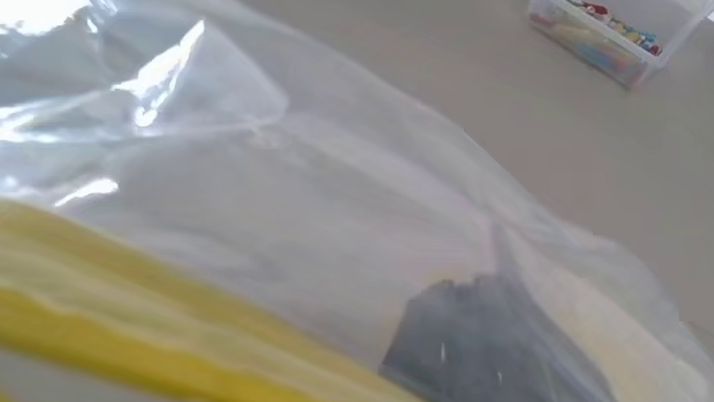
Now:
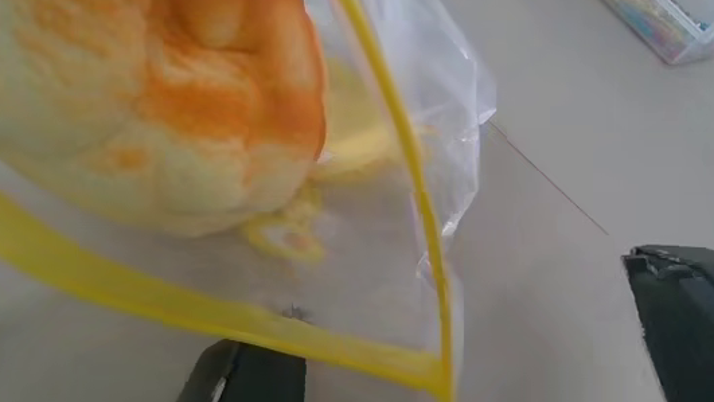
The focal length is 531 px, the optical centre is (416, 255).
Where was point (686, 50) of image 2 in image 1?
[645, 74]
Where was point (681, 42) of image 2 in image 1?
[636, 65]
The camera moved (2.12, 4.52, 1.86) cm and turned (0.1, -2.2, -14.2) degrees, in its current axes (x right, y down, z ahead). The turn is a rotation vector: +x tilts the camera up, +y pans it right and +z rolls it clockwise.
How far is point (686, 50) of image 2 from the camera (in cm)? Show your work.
In image 1: (645, 74)
Lens distortion: small
Corrected for the turn = (645, 74) rotated by (-0.1, 2.2, 14.2) degrees = (708, 137)
Shift in y = 137 - 50 = 87 px
Pixels from centre = 137 - 255 = -118 px
Depth = (focal length * move down - pixels from centre * move ahead) / shift = (531 * 4.52 - (-118) * 1.86) / 87 = (2400.12 - (-219.48)) / 87 = 2619.6 / 87 = 30.1 cm
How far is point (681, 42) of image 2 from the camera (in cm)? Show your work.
In image 1: (636, 65)
Lens distortion: small
Corrected for the turn = (636, 65) rotated by (-0.1, 2.2, 14.2) degrees = (701, 126)
Shift in y = 126 - 42 = 84 px
Pixels from centre = 126 - 255 = -129 px
Depth = (focal length * move down - pixels from centre * move ahead) / shift = (531 * 4.52 - (-129) * 1.86) / 84 = (2400.12 - (-239.94)) / 84 = 2640.06 / 84 = 31.4 cm
